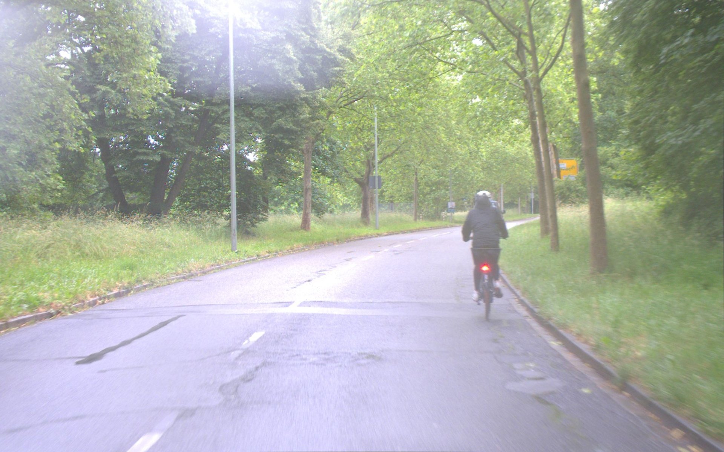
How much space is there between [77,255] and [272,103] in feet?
62.8

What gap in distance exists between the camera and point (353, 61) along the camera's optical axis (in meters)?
51.3

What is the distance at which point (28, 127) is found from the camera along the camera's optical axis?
1602 inches

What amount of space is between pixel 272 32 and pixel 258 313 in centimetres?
3067

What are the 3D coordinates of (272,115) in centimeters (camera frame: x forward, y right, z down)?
(4934, -333, -403)

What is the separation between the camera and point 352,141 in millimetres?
69412

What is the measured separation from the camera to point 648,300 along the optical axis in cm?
1710

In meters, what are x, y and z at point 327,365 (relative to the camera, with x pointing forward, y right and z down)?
(12.74, -0.32, 1.42)

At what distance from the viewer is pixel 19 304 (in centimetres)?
1868

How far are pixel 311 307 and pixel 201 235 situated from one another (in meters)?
26.1

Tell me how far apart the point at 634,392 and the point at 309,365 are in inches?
134

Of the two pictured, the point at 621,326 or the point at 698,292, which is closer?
the point at 621,326

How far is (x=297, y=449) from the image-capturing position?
27.6 feet

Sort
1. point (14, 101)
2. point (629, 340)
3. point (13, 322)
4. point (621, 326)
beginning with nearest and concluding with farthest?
point (629, 340)
point (621, 326)
point (13, 322)
point (14, 101)

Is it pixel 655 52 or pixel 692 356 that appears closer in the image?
pixel 692 356

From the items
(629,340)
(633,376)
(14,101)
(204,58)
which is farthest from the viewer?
(204,58)

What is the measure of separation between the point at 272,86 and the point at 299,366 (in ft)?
124

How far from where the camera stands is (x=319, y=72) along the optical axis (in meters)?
50.6

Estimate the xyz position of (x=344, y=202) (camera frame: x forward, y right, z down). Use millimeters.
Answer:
(77815, -891, -1106)

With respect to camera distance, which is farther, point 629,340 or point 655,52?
point 655,52

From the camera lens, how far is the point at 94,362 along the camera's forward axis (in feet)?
44.2

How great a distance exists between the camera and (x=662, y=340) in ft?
41.7

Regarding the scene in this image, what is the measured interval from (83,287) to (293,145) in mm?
28136
